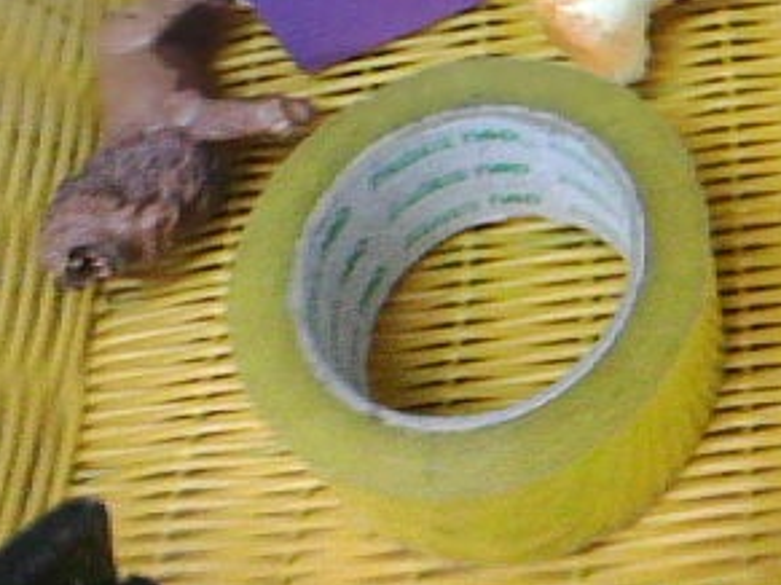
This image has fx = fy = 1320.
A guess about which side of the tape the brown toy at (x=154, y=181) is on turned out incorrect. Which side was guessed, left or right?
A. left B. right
B.
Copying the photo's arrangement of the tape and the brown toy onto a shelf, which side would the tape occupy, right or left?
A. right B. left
A.
